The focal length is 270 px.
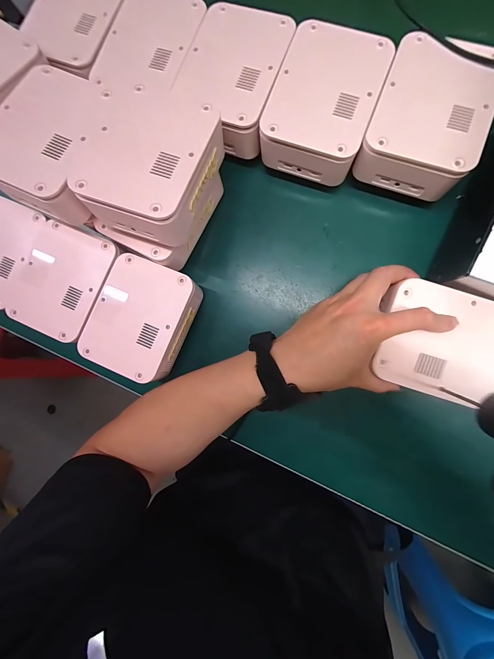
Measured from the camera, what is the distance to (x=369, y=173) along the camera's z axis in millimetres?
270

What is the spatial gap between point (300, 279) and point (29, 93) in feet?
1.051

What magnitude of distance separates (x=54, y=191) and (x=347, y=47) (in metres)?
0.303

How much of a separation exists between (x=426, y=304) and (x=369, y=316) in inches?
2.53

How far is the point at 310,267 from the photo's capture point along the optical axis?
1.040ft

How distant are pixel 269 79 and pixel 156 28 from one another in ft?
0.468

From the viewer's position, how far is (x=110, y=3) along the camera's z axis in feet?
0.960

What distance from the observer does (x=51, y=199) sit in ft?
0.781

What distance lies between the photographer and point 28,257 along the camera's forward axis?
1.065 ft

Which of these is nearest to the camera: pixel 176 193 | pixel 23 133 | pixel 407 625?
pixel 176 193

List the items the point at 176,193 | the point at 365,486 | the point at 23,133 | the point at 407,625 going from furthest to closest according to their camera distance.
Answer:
1. the point at 407,625
2. the point at 365,486
3. the point at 23,133
4. the point at 176,193

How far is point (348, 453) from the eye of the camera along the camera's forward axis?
30.9 centimetres

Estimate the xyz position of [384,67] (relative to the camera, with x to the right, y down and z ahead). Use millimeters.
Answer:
(128, -246, 251)

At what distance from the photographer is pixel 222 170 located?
0.318 metres

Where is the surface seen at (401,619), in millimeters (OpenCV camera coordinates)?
(483, 904, 837)

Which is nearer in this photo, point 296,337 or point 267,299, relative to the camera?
point 296,337

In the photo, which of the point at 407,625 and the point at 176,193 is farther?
the point at 407,625

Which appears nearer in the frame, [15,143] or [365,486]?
[15,143]

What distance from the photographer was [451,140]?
0.235m

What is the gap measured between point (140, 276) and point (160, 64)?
8.59 inches

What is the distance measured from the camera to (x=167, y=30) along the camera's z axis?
0.285m

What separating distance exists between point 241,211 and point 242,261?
0.198ft

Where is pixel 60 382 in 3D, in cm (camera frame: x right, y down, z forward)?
(-86.1, 24.5, 124.2)
